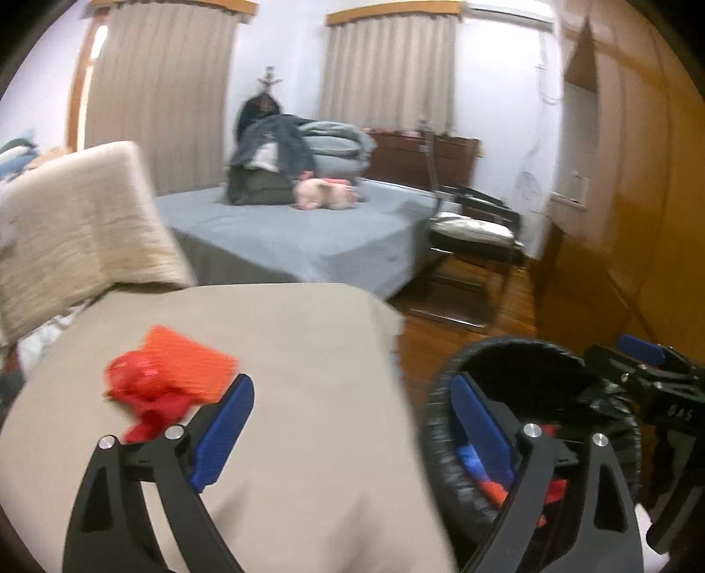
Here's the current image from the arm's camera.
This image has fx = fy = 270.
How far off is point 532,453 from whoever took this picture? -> Maybe 55 mm.
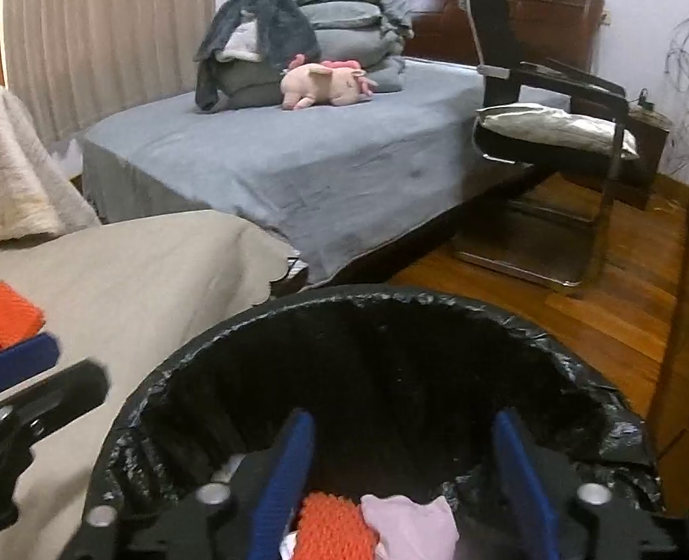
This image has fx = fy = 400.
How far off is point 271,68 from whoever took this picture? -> Maybe 1290 mm.
